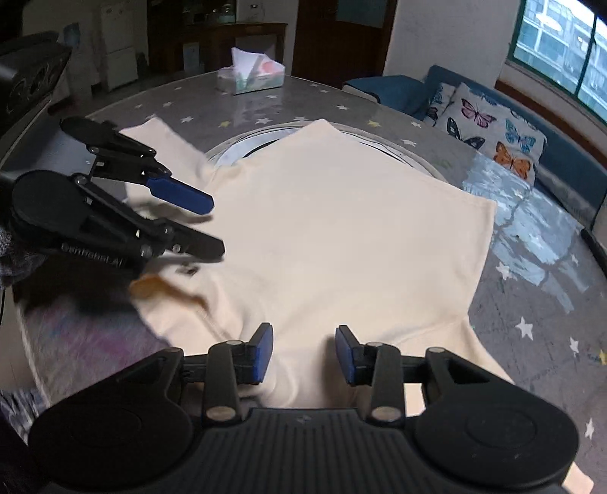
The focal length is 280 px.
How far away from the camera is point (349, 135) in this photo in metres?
0.400

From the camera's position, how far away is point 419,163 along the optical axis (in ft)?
1.210

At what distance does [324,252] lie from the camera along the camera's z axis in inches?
9.16

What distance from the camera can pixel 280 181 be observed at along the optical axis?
29.1 cm

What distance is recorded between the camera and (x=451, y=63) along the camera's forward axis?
1.313 metres

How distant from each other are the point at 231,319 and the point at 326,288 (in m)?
0.073

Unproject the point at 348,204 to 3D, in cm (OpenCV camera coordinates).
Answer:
(4.5, -5.8, 27.6)

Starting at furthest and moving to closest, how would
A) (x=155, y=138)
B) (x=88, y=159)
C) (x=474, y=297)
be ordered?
1. (x=155, y=138)
2. (x=474, y=297)
3. (x=88, y=159)

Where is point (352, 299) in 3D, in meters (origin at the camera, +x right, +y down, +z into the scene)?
(0.036, 0.027, 0.205)

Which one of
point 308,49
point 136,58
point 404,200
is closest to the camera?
point 404,200

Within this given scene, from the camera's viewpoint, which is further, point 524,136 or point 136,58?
point 136,58

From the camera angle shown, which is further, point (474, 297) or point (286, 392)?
point (474, 297)

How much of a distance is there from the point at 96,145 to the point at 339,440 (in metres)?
0.216

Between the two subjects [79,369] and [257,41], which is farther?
[257,41]

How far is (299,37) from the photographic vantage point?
1877 millimetres

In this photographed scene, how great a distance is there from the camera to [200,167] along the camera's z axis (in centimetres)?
30.3

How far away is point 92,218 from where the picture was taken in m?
0.112

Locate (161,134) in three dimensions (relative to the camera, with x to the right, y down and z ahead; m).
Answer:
(-0.205, -0.187, 0.343)

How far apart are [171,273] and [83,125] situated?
137 millimetres

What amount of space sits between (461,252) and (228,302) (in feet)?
0.705

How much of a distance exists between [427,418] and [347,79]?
2477 millimetres

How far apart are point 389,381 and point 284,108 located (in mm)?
494

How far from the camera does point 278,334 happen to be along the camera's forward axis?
0.594 feet
